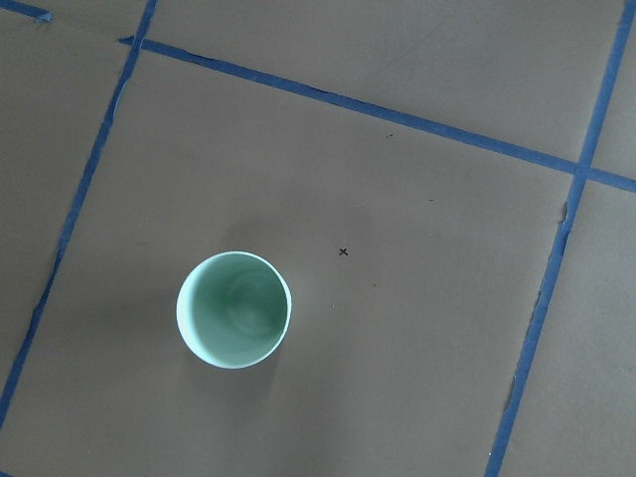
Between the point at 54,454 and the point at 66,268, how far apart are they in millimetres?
157

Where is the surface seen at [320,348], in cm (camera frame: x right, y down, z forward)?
(0.1, 9.2, 37.8)

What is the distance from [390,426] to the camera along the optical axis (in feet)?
1.211

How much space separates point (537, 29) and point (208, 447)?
444 millimetres

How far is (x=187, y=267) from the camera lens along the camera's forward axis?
1.284ft

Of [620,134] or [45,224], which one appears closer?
[620,134]

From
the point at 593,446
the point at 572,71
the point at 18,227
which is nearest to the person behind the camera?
the point at 593,446

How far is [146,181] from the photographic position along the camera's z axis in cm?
40.1

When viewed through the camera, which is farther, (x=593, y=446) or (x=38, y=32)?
(x=38, y=32)

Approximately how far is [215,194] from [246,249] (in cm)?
5.6

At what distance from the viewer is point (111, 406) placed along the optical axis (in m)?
0.387

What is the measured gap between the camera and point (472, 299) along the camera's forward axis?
0.372m

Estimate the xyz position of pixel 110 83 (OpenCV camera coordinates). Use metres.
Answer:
(-0.187, -0.137, 0.411)

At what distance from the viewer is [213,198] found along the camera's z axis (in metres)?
0.395

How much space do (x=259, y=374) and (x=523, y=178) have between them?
270mm

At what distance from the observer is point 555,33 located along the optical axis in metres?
0.385

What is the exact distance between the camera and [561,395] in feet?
1.186

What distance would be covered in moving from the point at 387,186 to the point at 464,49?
0.442 feet

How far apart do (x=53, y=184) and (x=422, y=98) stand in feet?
1.088

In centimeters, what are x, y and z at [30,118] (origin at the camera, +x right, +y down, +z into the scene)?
(-26.1, -10.7, 41.4)

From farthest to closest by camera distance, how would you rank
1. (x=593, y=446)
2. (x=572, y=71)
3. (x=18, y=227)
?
(x=18, y=227)
(x=572, y=71)
(x=593, y=446)

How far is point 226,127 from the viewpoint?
400mm
